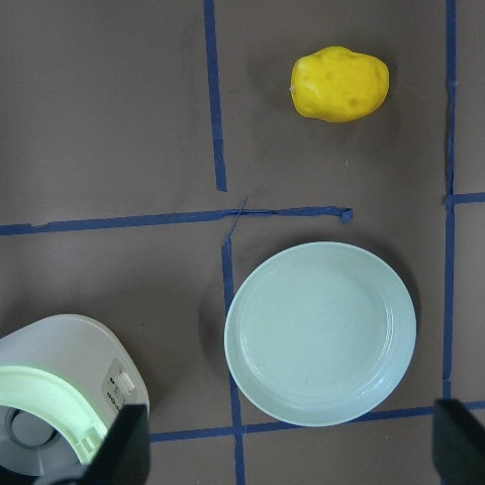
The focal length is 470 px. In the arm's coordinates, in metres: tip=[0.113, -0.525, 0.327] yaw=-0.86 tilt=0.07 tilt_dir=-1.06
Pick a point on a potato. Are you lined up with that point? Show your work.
Potato: at (341, 83)
Going straight down, the gripper lands at: (243, 264)
Offset right in the picture ~ 0.087 m
Offset up in the picture ~ 0.170 m
Picture right, in the arm's axes = (cos(yaw), sin(yaw)) = (cos(-0.86), sin(-0.86)) = (0.652, -0.758)
Picture up, in the arm's axes = (-sin(yaw), cos(yaw)) = (0.758, 0.652)
Move = offset right * picture right + offset up * picture up = 0.087 * (0.652, -0.758) + 0.170 * (0.758, 0.652) = (0.186, 0.045) m
New position = tip + move = (0.113, -0.525) + (0.186, 0.045) = (0.299, -0.480) m
Distance to move = sqrt(0.186**2 + 0.045**2) = 0.191 m
Lined up (within 0.02 m)? 0.191 >= 0.02, so no
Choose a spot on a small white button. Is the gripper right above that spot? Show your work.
Small white button: at (122, 382)
Going straight down, the gripper lands at: (243, 264)
Offset right in the picture ~ -0.111 m
Offset up in the picture ~ -0.089 m
Picture right, in the arm's axes = (cos(yaw), sin(yaw)) = (cos(-0.86), sin(-0.86)) = (0.652, -0.758)
Picture up, in the arm's axes = (-sin(yaw), cos(yaw)) = (0.758, 0.652)
Move = offset right * picture right + offset up * picture up = -0.111 * (0.652, -0.758) + (-0.089) * (0.758, 0.652) = (-0.140, 0.026) m
New position = tip + move = (0.113, -0.525) + (-0.140, 0.026) = (-0.027, -0.499) m
Distance to move = sqrt((-0.140)**2 + 0.026**2) = 0.142 m
Lined up (within 0.02 m)? 0.142 >= 0.02, so no
